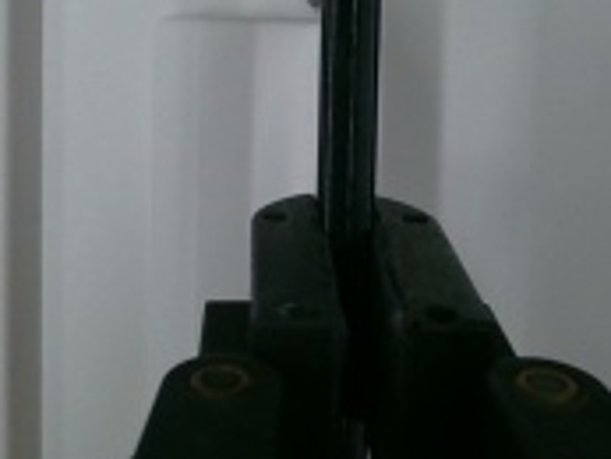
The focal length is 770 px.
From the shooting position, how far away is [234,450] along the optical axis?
0.064 m

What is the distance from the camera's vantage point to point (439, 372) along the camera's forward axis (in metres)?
0.077

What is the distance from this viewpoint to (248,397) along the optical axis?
0.070 metres

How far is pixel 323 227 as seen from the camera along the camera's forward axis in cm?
10.0

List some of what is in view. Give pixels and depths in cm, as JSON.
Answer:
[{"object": "handle", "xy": [351, 8], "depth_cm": 9.2}]

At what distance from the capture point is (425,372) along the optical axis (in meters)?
0.077

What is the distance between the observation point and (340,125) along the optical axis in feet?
0.311

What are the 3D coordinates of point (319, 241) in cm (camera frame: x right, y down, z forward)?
(0.2, 0.1, 9.6)

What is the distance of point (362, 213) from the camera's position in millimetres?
96

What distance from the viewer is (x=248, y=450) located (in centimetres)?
6.4
